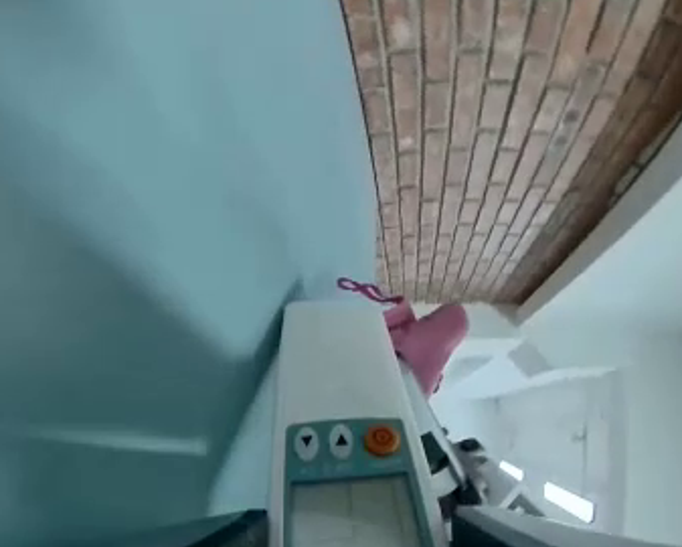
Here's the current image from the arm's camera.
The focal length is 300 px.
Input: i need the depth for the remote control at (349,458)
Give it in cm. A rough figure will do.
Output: 8 cm
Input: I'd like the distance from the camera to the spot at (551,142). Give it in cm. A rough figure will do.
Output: 62 cm
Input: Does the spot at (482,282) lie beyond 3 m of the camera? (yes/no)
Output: no
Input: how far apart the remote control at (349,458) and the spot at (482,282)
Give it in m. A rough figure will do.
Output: 1.35 m
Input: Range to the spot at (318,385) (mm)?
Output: 104 mm
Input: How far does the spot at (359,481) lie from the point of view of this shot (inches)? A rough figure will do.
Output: 3 in
